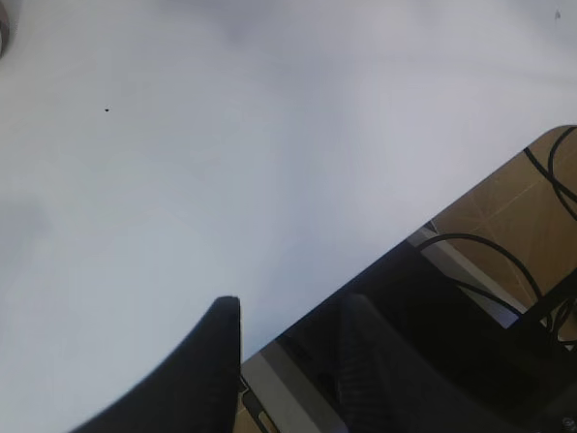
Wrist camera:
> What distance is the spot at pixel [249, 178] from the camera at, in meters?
0.332
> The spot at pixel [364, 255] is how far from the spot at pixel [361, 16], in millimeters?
173
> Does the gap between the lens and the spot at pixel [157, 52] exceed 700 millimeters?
No.
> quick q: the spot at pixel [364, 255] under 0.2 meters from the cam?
No.
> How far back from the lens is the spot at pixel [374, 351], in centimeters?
9.1
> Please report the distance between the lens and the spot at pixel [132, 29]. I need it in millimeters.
304
